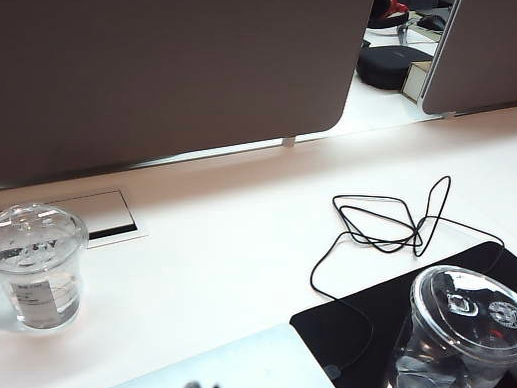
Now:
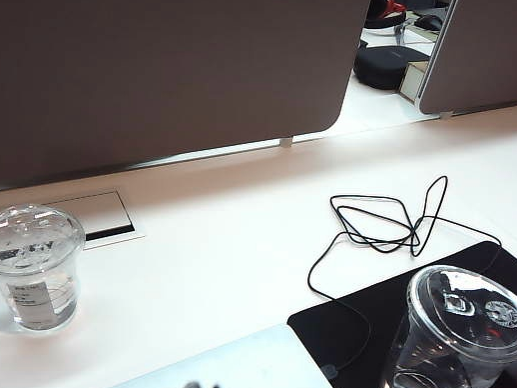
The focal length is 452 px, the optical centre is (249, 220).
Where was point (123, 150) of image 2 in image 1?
[126, 149]
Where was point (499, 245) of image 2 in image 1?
[502, 245]
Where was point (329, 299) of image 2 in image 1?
[332, 299]
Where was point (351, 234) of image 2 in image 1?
[354, 234]
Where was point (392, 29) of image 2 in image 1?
[395, 29]
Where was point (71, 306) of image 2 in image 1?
[74, 305]
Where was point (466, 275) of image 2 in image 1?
[469, 275]
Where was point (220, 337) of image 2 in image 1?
[222, 336]
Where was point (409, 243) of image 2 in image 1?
[412, 243]
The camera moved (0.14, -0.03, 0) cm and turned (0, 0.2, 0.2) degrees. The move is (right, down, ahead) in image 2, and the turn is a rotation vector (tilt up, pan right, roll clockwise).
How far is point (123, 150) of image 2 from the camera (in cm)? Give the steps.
In image 1: (126, 149)
Lens distortion: small
Without the rotation = (126, 149) rotated by (0, -0.2, -0.2) degrees = (124, 149)
Disparity in x = 124 - 123 = 1 px, too small to triangulate
Depth ≈ 67.4 cm
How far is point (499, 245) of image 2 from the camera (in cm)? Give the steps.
In image 1: (502, 245)
Lens distortion: small
Without the rotation = (502, 245) rotated by (0, -0.2, -0.2) degrees = (500, 244)
Disparity in x = 500 - 499 = 1 px, too small to triangulate
Depth ≈ 65.7 cm
